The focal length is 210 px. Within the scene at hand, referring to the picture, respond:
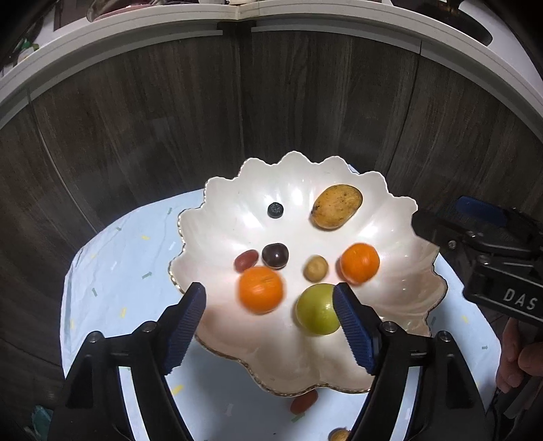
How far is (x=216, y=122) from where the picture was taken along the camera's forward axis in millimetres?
440

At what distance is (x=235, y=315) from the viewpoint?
0.612 ft

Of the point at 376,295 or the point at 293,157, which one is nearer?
the point at 376,295

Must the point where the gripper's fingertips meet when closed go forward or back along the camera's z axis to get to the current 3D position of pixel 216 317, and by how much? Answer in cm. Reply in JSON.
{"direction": "forward", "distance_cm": 3.4}

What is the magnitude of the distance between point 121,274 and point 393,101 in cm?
50.3

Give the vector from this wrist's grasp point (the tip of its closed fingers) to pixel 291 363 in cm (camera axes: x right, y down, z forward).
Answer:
(1.9, 7.9, 2.1)

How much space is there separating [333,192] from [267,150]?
326mm

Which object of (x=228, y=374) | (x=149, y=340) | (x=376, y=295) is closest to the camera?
(x=149, y=340)

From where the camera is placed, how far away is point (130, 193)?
0.34 m

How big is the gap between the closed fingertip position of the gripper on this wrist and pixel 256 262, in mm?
108

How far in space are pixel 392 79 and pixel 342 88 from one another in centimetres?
9.9

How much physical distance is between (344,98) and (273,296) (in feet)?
1.19

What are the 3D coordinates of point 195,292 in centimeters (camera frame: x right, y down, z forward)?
(-3.7, 3.2, 9.8)

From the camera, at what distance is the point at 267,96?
16.15 inches

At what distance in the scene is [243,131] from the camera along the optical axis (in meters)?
0.53

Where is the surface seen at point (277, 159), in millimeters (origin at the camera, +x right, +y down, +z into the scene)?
(22, -185, 527)

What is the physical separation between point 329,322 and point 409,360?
11.1cm

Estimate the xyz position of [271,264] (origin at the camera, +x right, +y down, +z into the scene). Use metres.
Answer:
(0.003, 0.036, 0.219)

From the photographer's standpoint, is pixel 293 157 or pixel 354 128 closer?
pixel 293 157

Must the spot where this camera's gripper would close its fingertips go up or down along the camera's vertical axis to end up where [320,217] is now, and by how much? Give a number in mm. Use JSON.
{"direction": "up", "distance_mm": 50}

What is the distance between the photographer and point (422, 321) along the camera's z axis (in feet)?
0.45

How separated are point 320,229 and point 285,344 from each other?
0.15 m

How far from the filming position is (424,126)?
0.25m

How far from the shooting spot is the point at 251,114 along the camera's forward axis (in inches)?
18.65

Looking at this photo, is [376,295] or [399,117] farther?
[399,117]

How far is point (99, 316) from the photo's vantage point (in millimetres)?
180

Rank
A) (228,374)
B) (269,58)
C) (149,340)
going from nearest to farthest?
(149,340), (228,374), (269,58)
